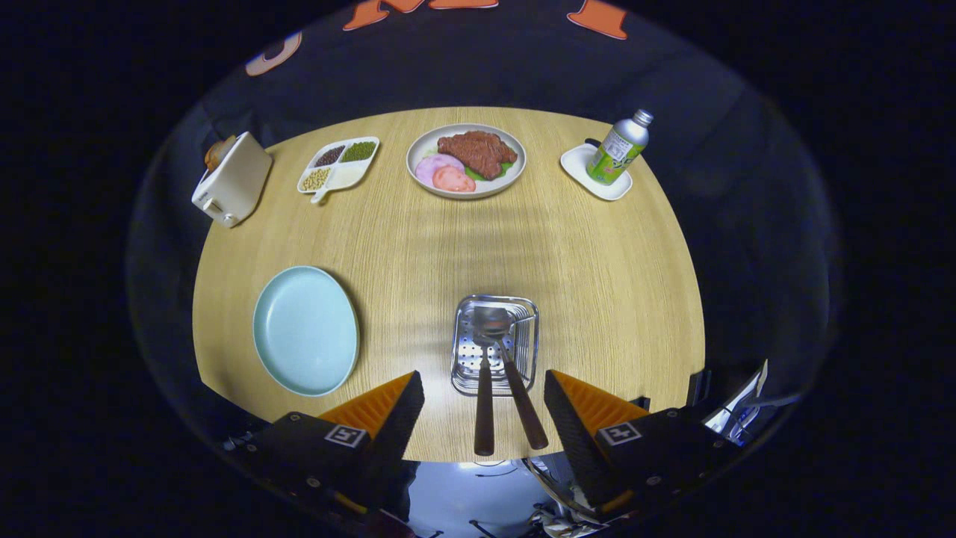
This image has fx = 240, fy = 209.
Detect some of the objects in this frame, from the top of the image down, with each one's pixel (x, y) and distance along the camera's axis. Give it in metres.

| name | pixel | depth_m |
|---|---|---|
| green bottle | [627, 139] | 0.248 |
| white divided dish | [425, 146] | 0.374 |
| brown meat patty | [484, 152] | 0.349 |
| plate of food | [465, 161] | 0.354 |
| white divided dish | [574, 161] | 0.387 |
| white divided dish | [342, 175] | 0.352 |
| tomato slice | [446, 178] | 0.348 |
| light blue plate | [305, 323] | 0.283 |

